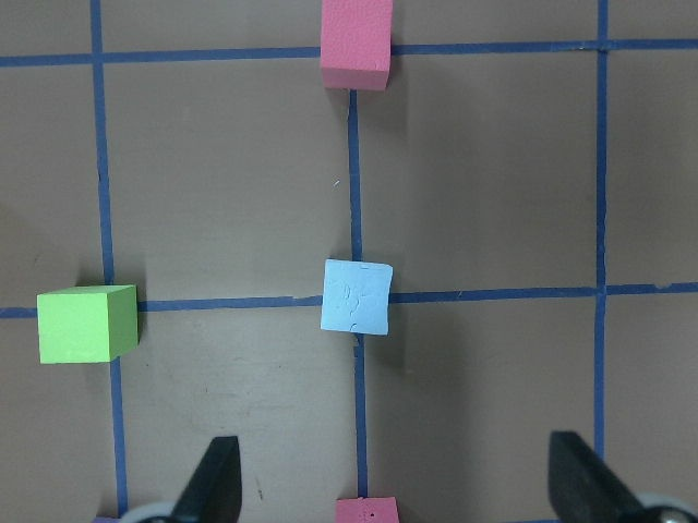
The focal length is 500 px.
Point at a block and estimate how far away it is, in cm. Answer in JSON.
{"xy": [354, 35], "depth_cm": 44.4}
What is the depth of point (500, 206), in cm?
49.9
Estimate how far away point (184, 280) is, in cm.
50.0
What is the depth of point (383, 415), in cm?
51.0
